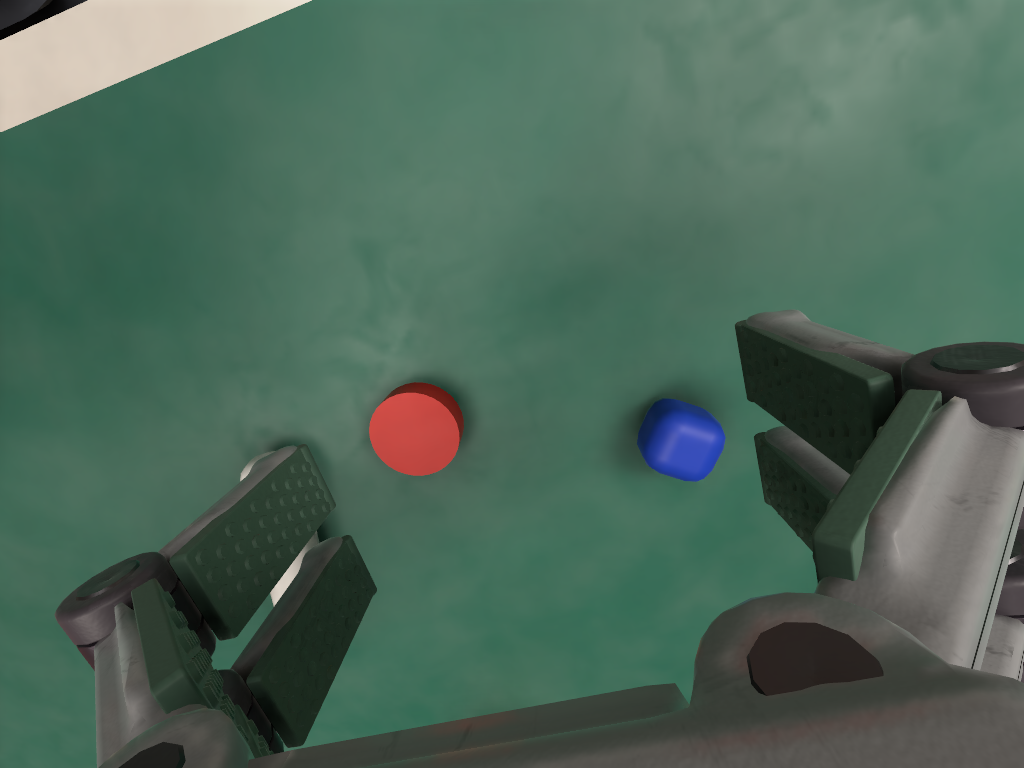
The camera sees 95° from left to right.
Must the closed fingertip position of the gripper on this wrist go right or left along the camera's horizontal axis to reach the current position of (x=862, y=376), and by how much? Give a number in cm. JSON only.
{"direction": "right", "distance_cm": 4.6}

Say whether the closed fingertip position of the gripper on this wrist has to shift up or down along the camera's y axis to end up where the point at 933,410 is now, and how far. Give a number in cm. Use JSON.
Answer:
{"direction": "up", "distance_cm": 2.0}

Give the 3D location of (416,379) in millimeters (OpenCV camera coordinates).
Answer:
(-50, -2, 246)

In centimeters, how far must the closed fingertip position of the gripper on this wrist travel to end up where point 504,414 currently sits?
12.4

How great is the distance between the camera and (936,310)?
0.223 meters

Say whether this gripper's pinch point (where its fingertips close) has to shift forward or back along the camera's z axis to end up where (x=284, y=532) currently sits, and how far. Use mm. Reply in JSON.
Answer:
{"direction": "back", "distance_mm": 17}

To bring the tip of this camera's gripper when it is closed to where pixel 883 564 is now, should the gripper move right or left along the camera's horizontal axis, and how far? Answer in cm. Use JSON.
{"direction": "right", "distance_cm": 2.8}

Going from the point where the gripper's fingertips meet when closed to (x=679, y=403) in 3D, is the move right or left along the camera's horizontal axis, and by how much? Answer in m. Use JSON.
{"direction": "right", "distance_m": 0.074}

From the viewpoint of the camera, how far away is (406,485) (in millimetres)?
267

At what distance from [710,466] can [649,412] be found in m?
0.037

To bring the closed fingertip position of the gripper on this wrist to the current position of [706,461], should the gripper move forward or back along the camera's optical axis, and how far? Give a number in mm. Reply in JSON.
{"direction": "forward", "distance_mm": 91}

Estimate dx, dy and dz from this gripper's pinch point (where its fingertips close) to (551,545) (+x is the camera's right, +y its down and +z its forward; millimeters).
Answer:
(17, 71, 149)

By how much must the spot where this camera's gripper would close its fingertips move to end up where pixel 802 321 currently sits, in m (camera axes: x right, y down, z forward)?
(0.054, -0.036, -0.028)

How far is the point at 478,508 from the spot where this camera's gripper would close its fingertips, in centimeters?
15.3

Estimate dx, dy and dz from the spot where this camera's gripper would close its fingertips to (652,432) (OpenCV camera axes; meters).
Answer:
(0.060, 0.000, 0.096)

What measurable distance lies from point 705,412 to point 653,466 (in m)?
0.036

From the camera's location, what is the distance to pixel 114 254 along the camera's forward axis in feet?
0.762

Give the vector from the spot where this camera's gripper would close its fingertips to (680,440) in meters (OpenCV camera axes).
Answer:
(0.070, 0.002, 0.087)

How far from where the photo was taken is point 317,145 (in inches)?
8.36
